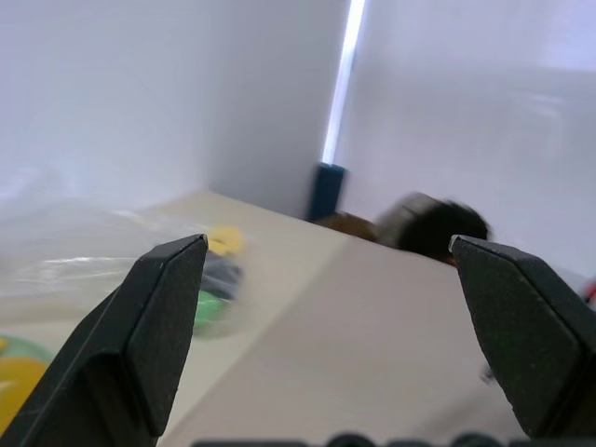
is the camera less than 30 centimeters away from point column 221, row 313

Nope

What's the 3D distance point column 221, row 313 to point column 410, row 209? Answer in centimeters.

71.3 centimeters

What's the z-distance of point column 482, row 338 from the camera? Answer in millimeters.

88 millimeters

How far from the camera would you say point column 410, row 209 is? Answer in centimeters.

102.6 centimeters

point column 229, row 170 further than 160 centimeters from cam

Nope

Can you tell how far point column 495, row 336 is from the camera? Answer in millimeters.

82 millimeters

